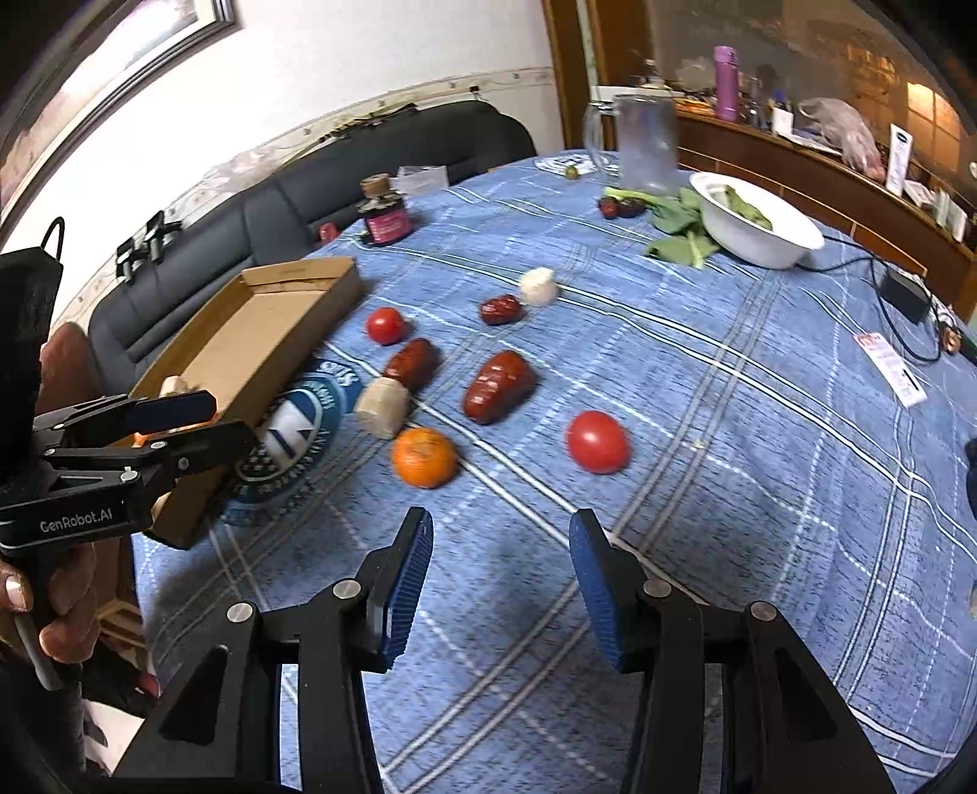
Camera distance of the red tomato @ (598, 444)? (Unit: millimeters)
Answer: 173 millimeters
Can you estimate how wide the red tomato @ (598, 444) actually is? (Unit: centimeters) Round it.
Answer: 3 centimeters
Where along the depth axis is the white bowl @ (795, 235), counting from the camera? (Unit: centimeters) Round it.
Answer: 26 centimeters
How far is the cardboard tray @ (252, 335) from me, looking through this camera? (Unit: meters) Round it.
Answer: 0.33 meters
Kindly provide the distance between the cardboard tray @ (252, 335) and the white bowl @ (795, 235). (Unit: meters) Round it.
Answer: 0.58 meters
